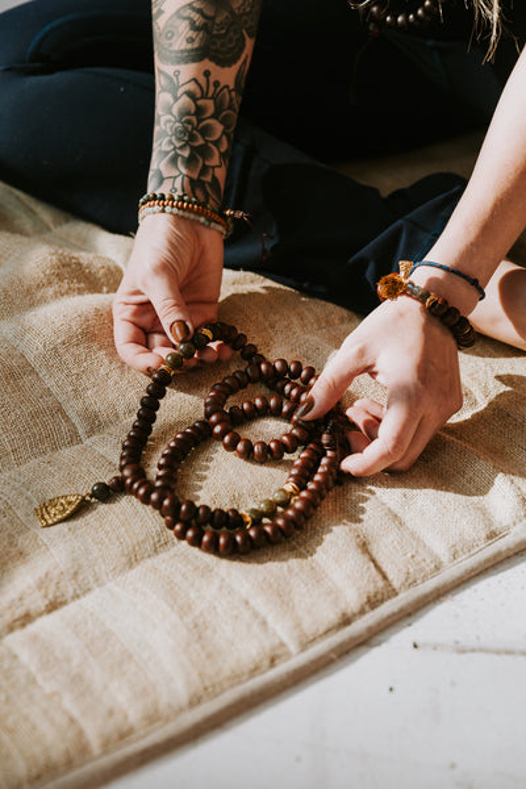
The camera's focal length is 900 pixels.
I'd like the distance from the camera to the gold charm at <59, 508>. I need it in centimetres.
55.8 cm.

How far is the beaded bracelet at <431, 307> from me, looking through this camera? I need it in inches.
23.1 in.

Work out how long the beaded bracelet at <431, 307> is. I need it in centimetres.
7.3 cm.

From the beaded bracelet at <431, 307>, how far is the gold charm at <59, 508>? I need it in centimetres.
27.0 cm.

